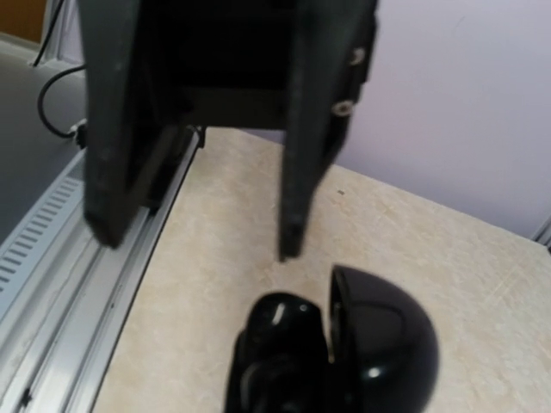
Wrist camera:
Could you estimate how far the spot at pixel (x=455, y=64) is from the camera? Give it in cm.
Around 67.7 centimeters.
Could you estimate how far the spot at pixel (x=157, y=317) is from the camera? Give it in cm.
Around 36.5 centimeters.
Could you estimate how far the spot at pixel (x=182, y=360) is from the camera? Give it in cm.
Around 34.0 centimeters.
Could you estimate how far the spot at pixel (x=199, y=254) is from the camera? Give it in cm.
Around 44.6 centimeters.
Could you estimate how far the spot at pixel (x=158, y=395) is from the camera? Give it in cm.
Around 30.8 centimeters.
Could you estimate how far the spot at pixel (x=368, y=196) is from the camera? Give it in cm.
Around 68.7 centimeters.
